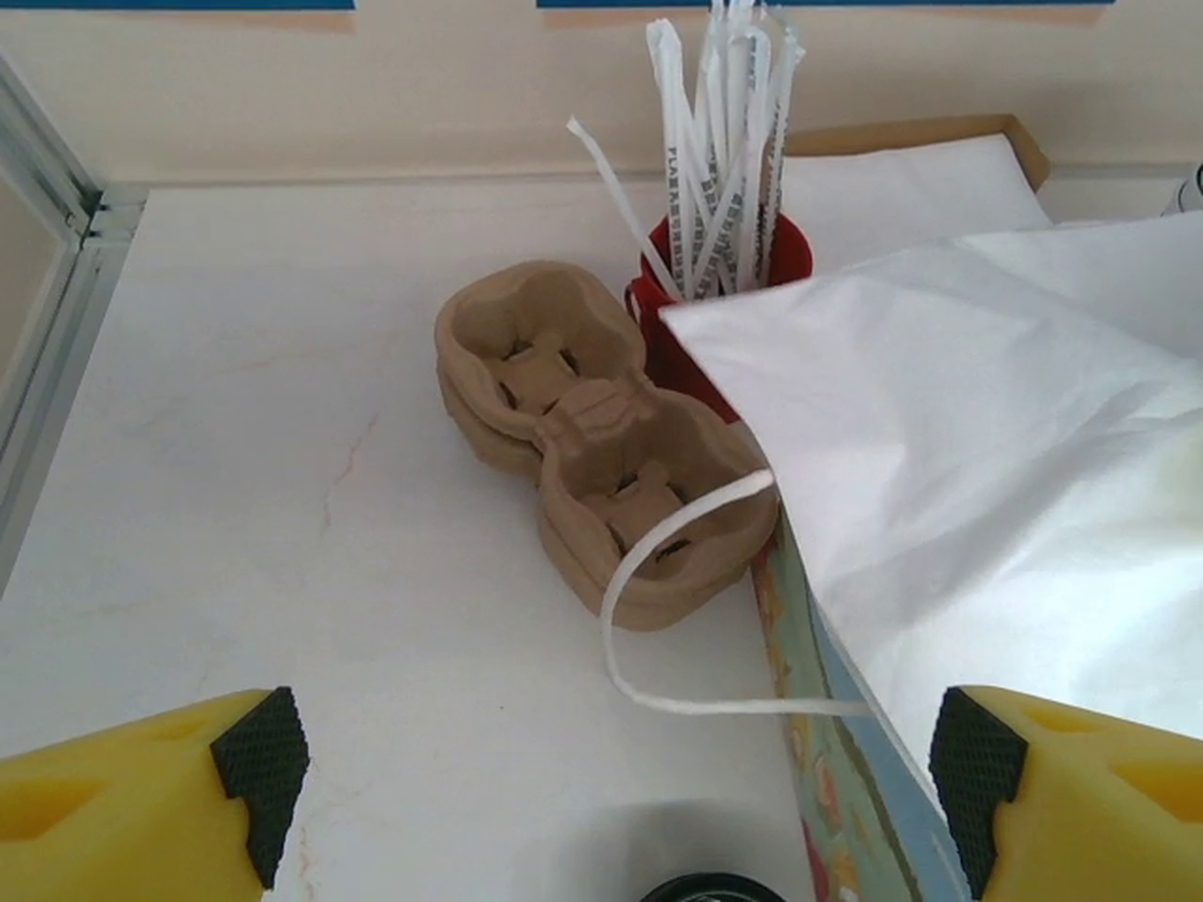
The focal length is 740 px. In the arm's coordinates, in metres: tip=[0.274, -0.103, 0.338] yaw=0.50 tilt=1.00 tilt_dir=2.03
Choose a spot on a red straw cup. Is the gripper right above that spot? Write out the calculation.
Red straw cup: at (670, 367)
Spot straight below the gripper: (582, 853)
Error right in the picture ≈ 0.051 m
Error up in the picture ≈ 0.260 m
Picture right, in the arm's axes = (cos(yaw), sin(yaw)) = (cos(0.50), sin(0.50)) = (0.878, 0.479)
Picture up, in the arm's axes = (-sin(yaw), cos(yaw)) = (-0.479, 0.878)
Move = error right × picture right + error up × picture up = 0.051 × (0.878, 0.479) + 0.260 × (-0.479, 0.878) = (-0.080, 0.253) m
New position = tip + move = (0.274, -0.103) + (-0.080, 0.253) = (0.194, 0.150) m
Length of the move = √((-0.080)² + 0.253²) = 0.265 m
Lined up (within 0.02 m)? 0.265 ≥ 0.02, so no
